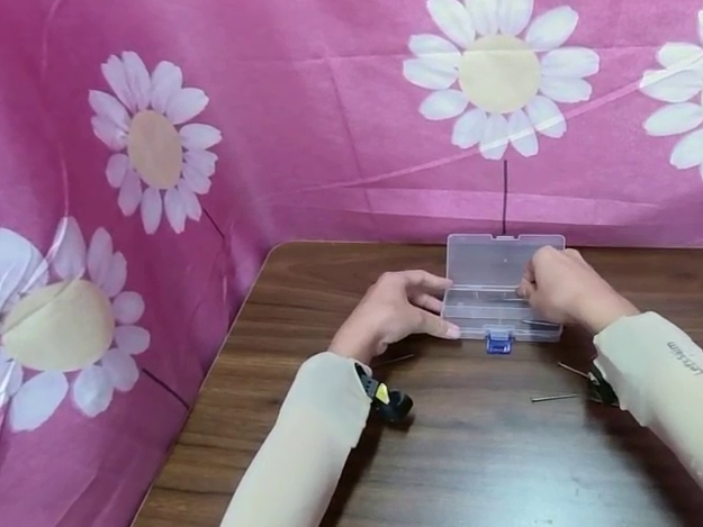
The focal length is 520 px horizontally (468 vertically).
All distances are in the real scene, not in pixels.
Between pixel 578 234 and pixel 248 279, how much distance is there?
43.6cm

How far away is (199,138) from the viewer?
24.53 inches

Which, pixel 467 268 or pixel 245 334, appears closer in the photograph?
pixel 467 268

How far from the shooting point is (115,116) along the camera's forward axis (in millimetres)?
515

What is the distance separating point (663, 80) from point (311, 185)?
0.412 m

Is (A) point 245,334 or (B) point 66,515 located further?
(A) point 245,334

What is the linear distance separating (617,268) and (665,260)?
0.058 meters

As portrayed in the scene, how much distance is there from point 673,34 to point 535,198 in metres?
0.218

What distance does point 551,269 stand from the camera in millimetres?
463

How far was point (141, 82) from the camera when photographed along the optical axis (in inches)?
21.46

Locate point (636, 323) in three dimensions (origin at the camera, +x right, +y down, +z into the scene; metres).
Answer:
(0.217, 0.050, 0.363)

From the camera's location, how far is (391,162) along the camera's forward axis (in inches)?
23.98

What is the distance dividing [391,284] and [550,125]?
0.808ft

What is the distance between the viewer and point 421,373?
561mm

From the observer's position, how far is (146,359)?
20.37 inches

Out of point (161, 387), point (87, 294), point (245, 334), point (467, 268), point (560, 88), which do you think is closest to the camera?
point (87, 294)

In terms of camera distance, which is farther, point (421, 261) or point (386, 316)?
point (421, 261)

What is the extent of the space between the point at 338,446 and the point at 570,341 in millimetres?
276

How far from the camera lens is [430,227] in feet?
2.179

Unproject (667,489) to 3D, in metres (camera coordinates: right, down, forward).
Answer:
(0.280, 0.224, 0.403)

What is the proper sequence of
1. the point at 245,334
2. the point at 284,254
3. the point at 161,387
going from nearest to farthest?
the point at 161,387 < the point at 245,334 < the point at 284,254

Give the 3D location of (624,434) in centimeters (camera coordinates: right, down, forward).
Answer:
(26.1, 18.2, 44.8)

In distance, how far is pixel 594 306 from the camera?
0.400 metres
